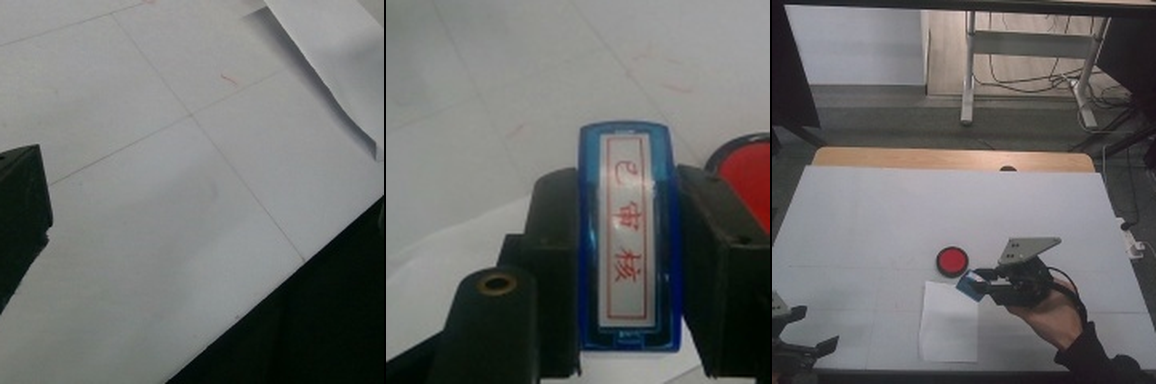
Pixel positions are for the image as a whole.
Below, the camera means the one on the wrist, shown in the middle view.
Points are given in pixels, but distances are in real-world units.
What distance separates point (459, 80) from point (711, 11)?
0.181 meters

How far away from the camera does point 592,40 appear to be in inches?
12.87

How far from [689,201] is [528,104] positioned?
8.82 inches

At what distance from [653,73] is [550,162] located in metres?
0.092

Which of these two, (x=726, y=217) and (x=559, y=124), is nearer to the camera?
(x=726, y=217)

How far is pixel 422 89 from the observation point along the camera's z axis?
31.7 centimetres

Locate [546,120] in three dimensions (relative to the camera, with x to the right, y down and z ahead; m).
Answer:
(-0.019, -0.044, 0.292)

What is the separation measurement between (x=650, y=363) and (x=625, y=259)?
0.450 feet

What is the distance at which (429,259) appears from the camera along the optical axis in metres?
0.245

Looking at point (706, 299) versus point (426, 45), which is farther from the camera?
point (426, 45)

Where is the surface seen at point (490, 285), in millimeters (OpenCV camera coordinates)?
(-13, 14, 72)

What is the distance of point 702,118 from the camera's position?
0.920 feet

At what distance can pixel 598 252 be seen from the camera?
0.087 m

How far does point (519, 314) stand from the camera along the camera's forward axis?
0.064 m

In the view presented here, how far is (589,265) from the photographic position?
87 mm

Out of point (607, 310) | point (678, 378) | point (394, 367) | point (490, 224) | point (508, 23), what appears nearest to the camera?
point (394, 367)

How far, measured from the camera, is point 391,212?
266 mm

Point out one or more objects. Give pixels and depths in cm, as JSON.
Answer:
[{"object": "blue stamp", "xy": [625, 237], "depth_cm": 8.7}, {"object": "white paper sheet", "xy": [438, 292], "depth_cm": 23.5}]
